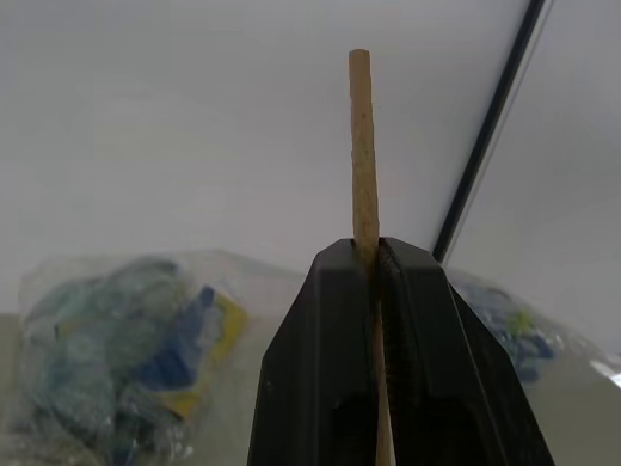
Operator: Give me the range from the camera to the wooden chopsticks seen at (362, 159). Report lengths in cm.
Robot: 10.2 cm
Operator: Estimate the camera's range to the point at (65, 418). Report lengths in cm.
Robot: 36.7 cm
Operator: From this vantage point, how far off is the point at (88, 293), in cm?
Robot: 45.1 cm
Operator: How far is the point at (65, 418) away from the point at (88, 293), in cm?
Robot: 12.2 cm
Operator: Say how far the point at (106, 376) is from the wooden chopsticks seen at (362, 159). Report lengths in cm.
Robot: 35.9 cm
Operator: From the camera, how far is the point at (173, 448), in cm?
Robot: 38.9 cm
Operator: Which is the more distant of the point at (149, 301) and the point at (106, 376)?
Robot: the point at (149, 301)
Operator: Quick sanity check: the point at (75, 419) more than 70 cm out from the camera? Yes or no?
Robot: no
